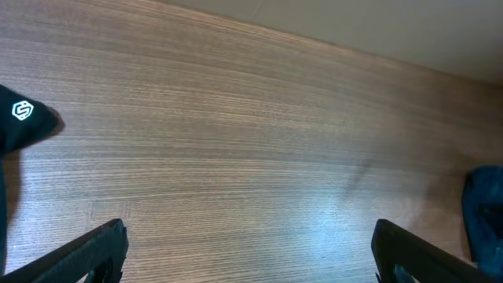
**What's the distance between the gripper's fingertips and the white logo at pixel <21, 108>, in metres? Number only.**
0.285

